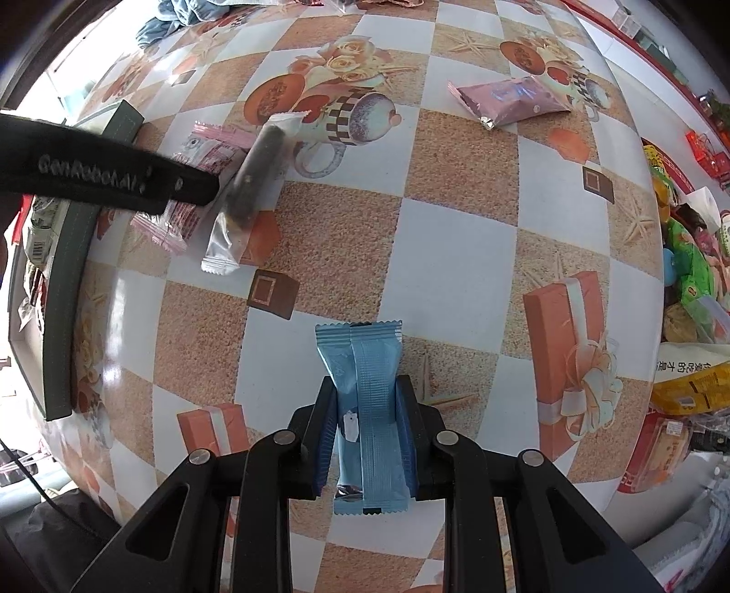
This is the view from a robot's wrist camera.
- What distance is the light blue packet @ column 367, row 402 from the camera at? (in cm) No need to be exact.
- 11 cm
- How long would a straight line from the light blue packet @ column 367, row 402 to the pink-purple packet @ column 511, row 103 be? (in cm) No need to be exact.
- 18 cm
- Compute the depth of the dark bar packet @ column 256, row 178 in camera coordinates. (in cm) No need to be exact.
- 12 cm
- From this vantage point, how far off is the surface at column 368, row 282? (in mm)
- 129 mm
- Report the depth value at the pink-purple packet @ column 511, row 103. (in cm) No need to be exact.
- 12 cm
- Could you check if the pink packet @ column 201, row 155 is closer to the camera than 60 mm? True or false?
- false
